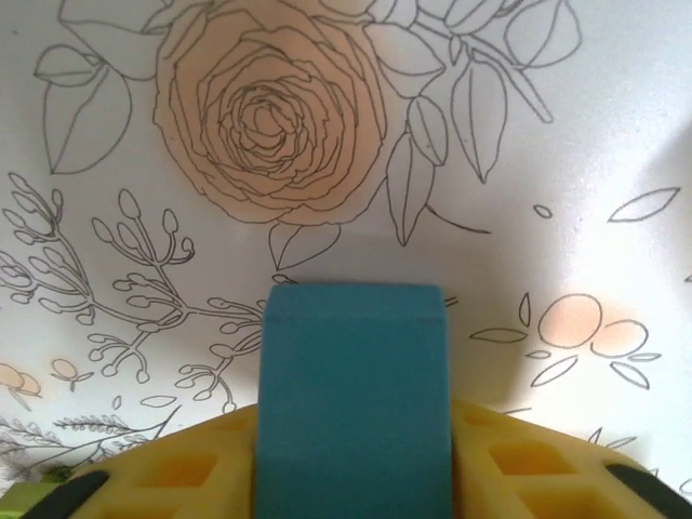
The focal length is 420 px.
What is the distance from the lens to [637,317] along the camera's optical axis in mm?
76

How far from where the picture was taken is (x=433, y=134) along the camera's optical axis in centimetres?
6.5

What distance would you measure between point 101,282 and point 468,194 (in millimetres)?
79

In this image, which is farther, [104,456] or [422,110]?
[104,456]

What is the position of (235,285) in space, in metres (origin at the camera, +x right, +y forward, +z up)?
(-0.023, 0.087, -0.005)

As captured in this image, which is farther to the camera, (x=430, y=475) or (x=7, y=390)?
(x=7, y=390)

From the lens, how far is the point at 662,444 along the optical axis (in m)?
0.09

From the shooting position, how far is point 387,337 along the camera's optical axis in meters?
0.07

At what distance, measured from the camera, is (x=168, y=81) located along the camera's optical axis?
0.222 feet

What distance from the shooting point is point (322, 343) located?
7.0 cm

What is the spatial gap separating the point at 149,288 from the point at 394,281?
53 millimetres

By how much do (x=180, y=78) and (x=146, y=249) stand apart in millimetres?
36

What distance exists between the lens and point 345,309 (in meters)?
0.07

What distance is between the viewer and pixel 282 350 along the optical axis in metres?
0.07

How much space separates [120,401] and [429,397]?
8.8 centimetres

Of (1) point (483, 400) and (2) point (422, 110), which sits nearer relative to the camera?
(2) point (422, 110)

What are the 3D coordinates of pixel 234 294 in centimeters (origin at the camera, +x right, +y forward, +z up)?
(-2.4, 8.8, -0.7)
